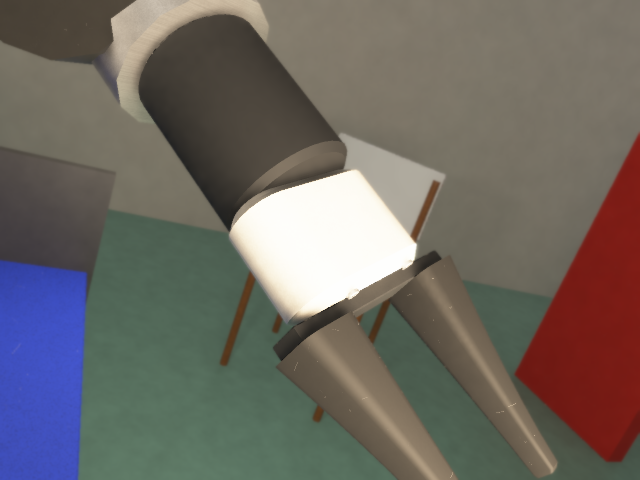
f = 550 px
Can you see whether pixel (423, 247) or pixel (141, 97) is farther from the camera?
Pixel (423, 247).
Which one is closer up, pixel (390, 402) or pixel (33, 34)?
Pixel (390, 402).
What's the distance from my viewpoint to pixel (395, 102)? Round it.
Around 3.20 m.
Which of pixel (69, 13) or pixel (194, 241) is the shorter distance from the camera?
Pixel (69, 13).
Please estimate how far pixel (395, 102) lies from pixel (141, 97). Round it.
Around 3.10 m.
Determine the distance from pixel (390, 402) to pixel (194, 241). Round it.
Around 2.80 m.
